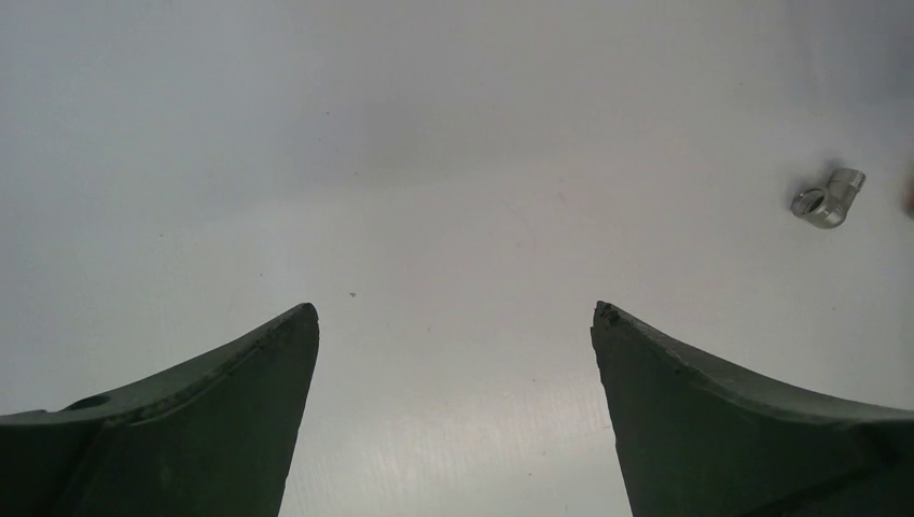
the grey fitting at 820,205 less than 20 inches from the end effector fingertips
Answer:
Yes.
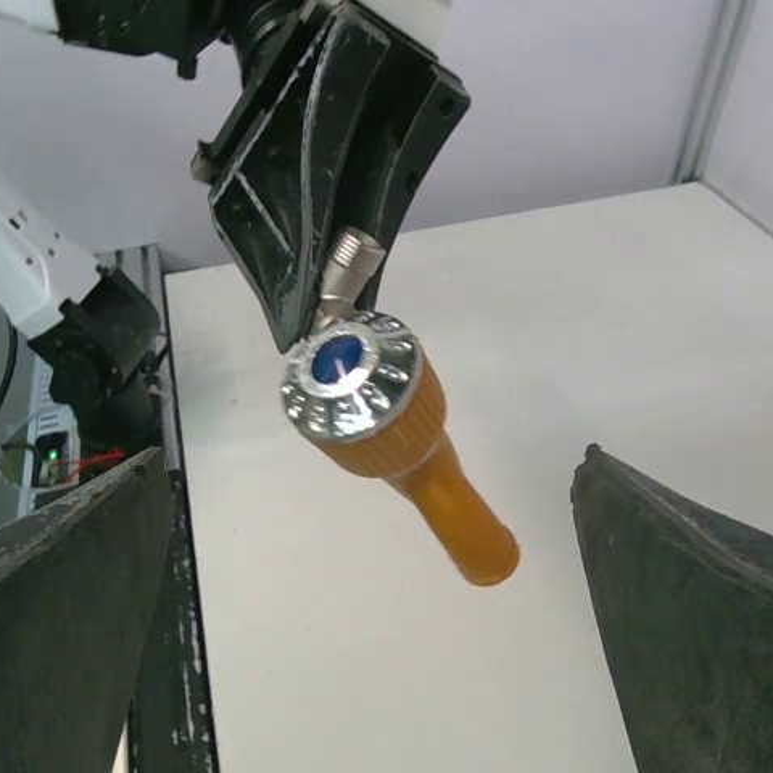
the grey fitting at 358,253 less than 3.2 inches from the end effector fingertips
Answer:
No.
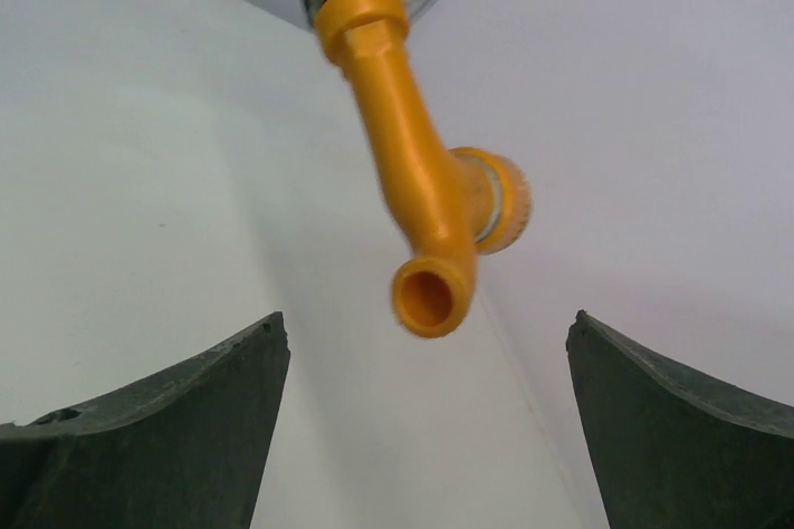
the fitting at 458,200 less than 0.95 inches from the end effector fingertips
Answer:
No.
